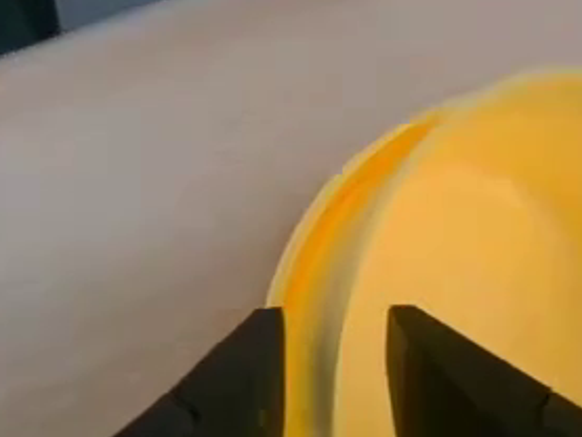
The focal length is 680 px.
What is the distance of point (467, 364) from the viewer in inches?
3.25

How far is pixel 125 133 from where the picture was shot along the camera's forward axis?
164mm

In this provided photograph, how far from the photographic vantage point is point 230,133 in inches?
6.71

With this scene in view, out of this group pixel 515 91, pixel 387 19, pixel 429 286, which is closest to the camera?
pixel 515 91

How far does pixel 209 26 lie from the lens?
171 mm

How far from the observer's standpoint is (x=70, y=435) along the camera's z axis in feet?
0.513

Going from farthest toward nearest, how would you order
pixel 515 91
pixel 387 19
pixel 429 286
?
1. pixel 387 19
2. pixel 429 286
3. pixel 515 91

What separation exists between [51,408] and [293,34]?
0.358 feet

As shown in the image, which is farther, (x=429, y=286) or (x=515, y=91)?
(x=429, y=286)

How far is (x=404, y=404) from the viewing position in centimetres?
9.5

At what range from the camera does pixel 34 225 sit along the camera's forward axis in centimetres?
15.8

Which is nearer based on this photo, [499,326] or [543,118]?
[543,118]

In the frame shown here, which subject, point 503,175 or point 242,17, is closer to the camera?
point 503,175

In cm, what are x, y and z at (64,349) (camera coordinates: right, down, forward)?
(-5.3, 3.1, 15.7)

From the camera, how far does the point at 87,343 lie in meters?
0.159

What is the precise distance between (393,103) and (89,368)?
10.2cm

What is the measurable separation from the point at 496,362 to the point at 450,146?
7.0 centimetres

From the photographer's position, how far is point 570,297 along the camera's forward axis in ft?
0.532

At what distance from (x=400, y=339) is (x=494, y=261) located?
6.9 cm

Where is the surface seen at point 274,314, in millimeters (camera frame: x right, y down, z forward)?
(-3, 14, 102)

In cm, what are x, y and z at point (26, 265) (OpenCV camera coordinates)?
(-6.1, 1.1, 15.7)
